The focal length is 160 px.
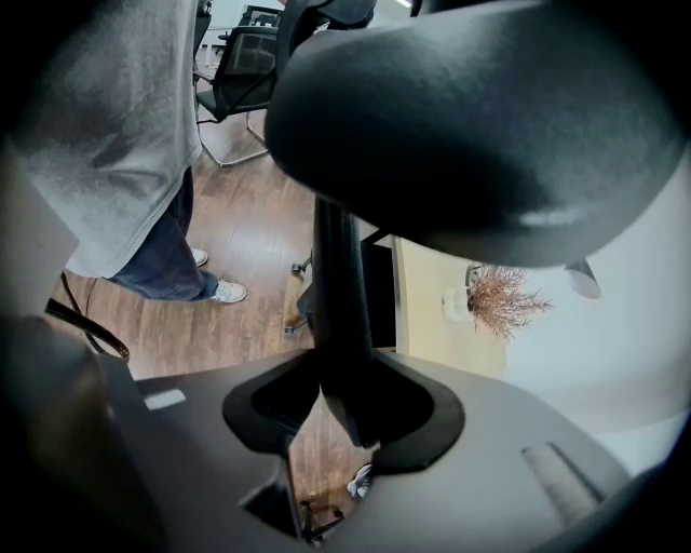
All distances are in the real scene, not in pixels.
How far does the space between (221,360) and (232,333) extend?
155 millimetres

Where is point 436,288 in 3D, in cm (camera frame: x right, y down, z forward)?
(26.7, 5.2, 45.3)

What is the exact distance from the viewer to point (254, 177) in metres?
1.02

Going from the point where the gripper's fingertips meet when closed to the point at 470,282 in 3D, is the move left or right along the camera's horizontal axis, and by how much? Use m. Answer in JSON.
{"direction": "right", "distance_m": 0.515}

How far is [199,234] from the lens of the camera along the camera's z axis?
29.68 inches

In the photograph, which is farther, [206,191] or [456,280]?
[206,191]

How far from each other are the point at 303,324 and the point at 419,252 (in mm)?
765

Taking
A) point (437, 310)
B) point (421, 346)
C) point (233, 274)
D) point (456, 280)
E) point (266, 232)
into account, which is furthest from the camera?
point (266, 232)

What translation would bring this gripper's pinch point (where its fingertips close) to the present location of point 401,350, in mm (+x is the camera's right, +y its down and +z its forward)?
(133, 132, 245)

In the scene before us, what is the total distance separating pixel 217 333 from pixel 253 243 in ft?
1.81

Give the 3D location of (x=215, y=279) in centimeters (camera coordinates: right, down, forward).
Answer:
(-64.2, 3.7, 66.5)

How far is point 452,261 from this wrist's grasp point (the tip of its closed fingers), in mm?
622

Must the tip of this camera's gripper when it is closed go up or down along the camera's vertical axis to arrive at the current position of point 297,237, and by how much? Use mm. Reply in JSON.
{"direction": "up", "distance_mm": 290}

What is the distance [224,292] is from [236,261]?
0.670ft

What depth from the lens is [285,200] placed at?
110.4cm

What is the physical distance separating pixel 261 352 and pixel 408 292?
0.82m

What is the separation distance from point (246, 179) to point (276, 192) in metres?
0.25

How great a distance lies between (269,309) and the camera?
860 mm

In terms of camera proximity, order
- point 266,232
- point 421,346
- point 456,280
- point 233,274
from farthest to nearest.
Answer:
point 266,232 → point 233,274 → point 456,280 → point 421,346

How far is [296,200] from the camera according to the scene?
3.774 ft

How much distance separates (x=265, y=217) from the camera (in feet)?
3.26

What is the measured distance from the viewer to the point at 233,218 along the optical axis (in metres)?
0.88

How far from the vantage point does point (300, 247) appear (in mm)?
1066

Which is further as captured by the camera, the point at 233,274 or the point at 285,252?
the point at 285,252

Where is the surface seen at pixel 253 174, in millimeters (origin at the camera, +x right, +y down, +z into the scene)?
(-711, -733, 1022)

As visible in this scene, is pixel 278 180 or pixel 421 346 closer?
pixel 421 346

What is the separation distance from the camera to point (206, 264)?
2.447 feet
